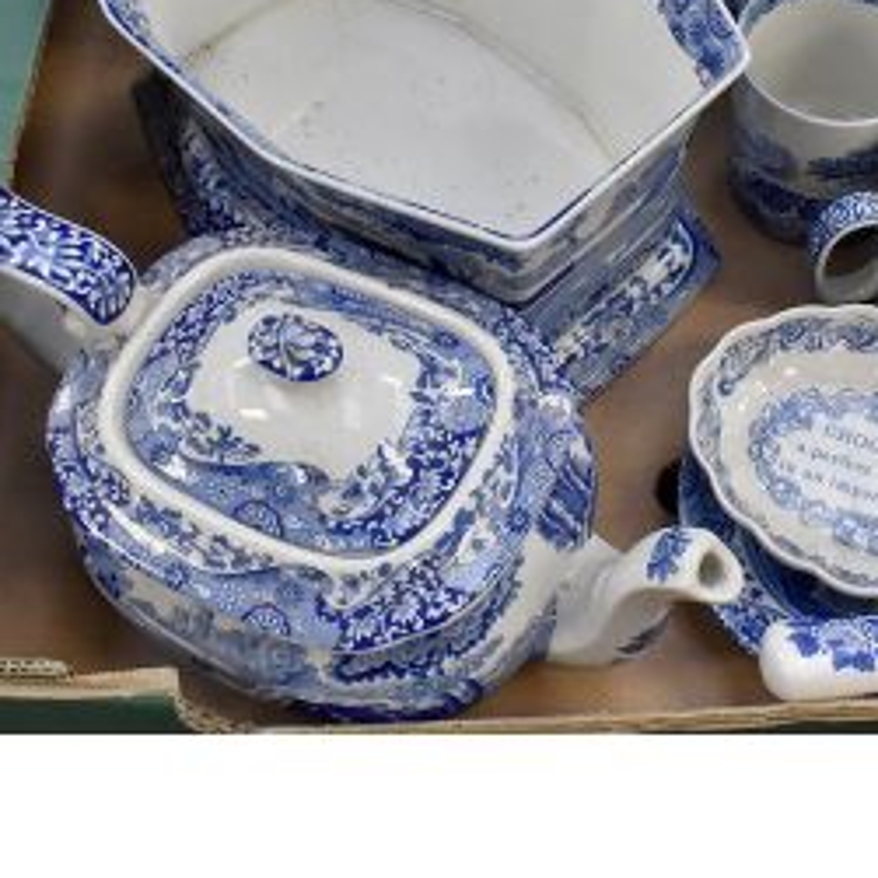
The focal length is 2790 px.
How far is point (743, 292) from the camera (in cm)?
99.7
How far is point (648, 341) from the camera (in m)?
0.975
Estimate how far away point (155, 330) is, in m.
0.834
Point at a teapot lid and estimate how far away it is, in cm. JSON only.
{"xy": [306, 400], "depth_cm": 82.0}
